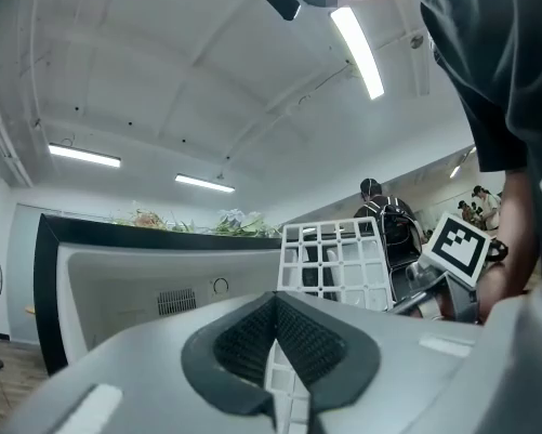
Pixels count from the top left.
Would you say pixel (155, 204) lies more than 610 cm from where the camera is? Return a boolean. False
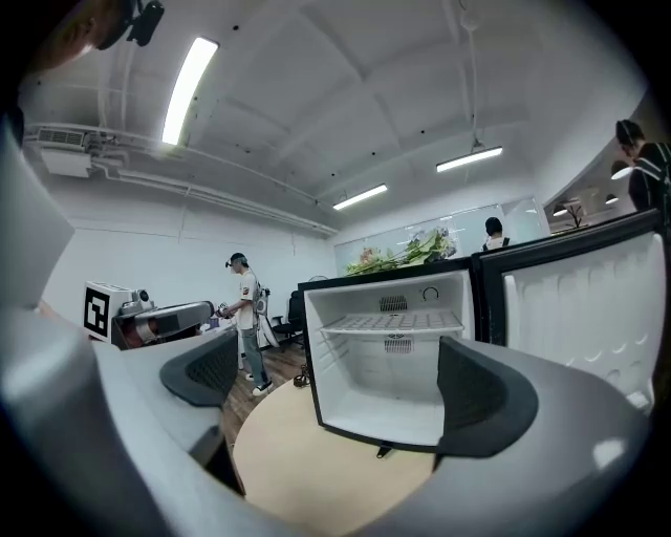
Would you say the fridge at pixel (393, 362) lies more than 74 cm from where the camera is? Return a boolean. False
